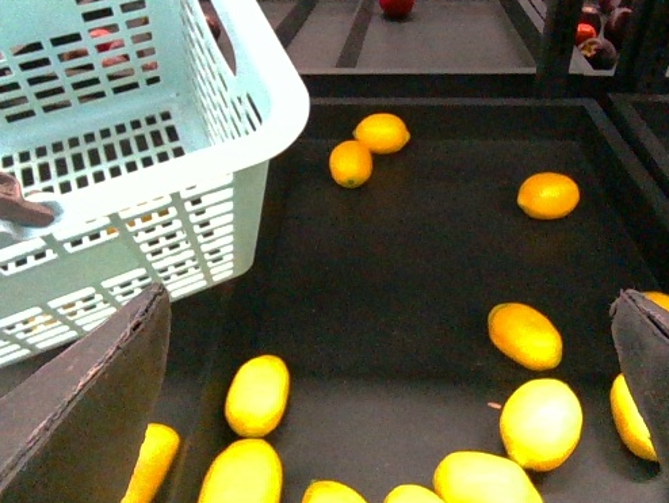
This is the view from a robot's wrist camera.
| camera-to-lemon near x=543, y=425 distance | 46.6cm |
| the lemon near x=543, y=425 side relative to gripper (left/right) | right |
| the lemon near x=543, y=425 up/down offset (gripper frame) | down: 34.4cm |
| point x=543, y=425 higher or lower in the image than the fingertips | lower |
